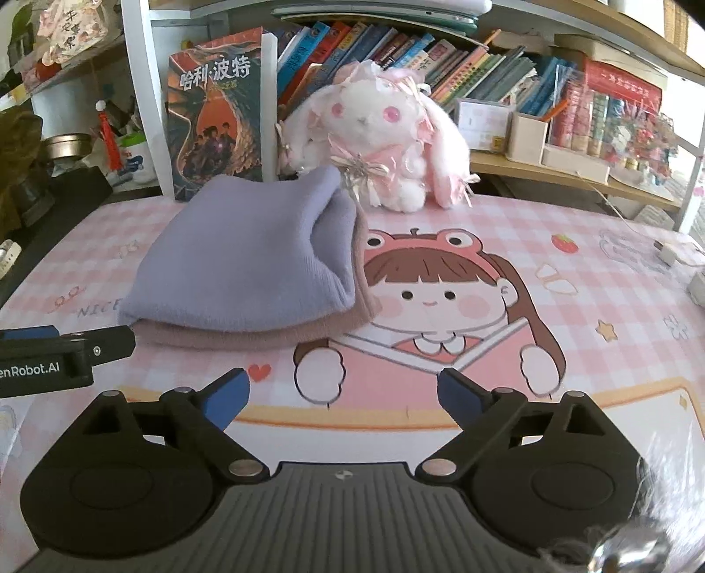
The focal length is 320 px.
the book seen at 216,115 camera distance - 36 cm.
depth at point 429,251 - 32 cm.
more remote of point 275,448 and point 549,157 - Point 549,157.
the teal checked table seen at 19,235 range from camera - Not in frame.
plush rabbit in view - Yep.
